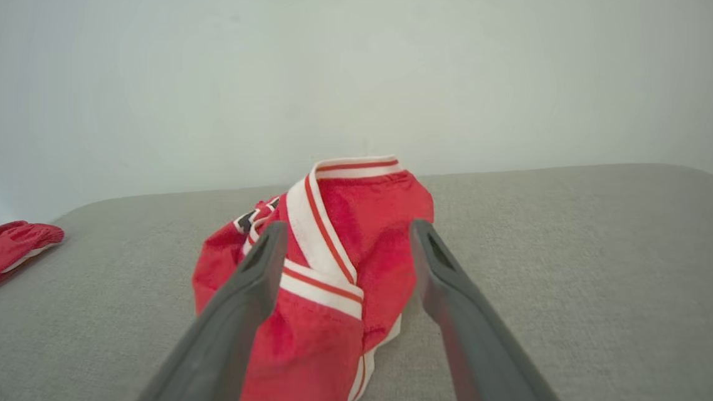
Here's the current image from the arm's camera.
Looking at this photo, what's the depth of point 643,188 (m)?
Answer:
0.347 m
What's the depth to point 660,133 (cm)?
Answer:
48.7 cm
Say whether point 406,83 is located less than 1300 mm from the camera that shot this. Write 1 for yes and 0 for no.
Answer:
1
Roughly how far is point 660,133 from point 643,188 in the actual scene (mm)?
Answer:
235 mm
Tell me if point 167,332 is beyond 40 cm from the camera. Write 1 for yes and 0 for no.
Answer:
0
